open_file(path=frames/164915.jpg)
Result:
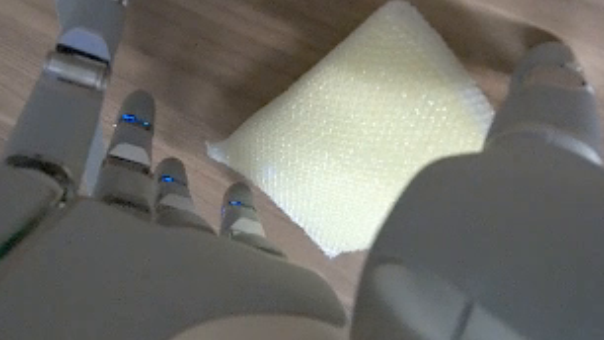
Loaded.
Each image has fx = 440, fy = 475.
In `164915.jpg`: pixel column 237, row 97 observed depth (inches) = 7.4
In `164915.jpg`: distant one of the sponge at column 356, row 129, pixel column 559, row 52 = sponge at column 356, row 129
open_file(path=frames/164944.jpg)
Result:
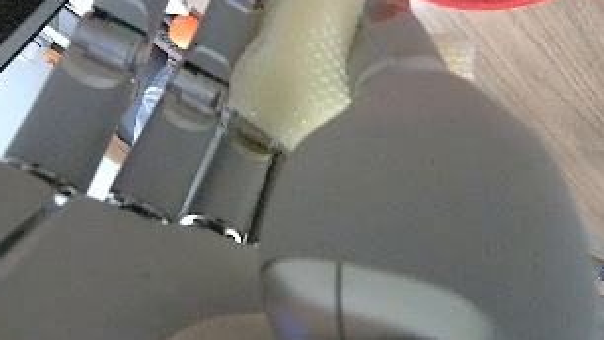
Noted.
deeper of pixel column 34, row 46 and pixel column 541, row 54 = pixel column 34, row 46
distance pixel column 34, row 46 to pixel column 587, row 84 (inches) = 80.9
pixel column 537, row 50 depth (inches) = 13.9
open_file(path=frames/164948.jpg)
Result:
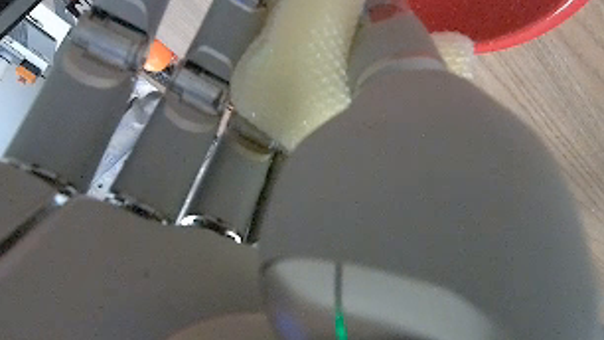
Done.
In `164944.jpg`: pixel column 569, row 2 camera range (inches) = 11.8
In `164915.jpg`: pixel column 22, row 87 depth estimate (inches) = 9.5
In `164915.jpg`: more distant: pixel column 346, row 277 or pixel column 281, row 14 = pixel column 346, row 277
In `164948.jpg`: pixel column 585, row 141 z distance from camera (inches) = 13.0
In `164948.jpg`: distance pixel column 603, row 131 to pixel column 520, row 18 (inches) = 6.6
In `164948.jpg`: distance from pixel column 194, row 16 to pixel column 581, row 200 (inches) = 15.7
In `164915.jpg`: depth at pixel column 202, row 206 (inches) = 9.8
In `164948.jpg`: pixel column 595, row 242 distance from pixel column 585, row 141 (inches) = 6.8
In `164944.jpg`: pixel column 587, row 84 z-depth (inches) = 14.2
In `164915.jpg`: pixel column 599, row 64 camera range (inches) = 5.1
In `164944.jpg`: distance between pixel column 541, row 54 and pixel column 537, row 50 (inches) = 0.2
